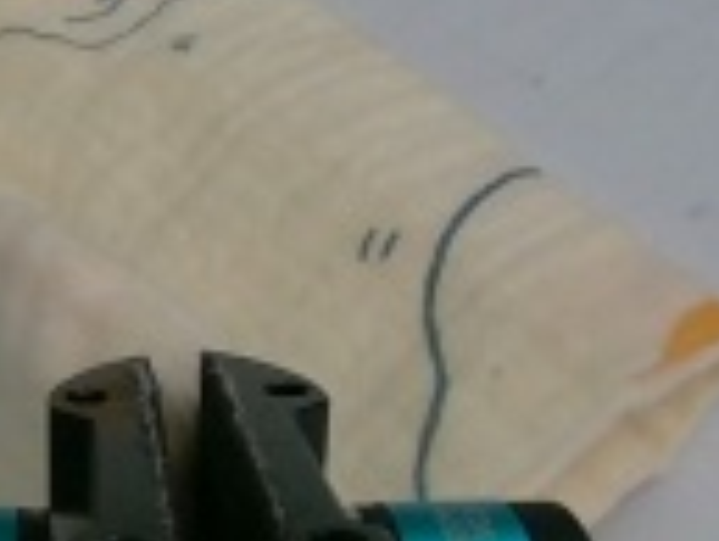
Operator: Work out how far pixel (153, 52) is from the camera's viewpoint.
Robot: 0.204 m
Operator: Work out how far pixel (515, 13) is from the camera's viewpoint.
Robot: 0.221 m
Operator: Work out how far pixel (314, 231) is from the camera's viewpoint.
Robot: 0.187 m
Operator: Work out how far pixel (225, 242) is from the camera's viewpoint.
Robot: 0.185 m
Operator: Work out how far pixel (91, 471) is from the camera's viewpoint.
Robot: 0.099 m
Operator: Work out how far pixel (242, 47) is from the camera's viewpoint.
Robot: 0.206 m
